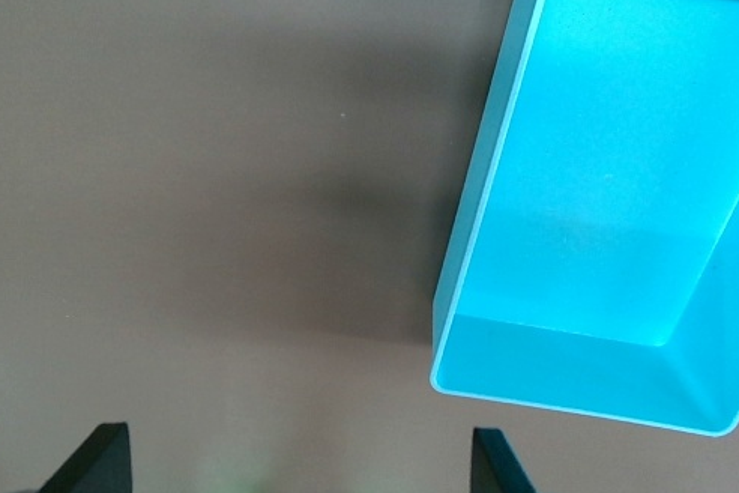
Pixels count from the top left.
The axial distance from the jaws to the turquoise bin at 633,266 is 33.4 centimeters.
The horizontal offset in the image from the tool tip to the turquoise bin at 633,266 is 26.3 centimeters to the right.
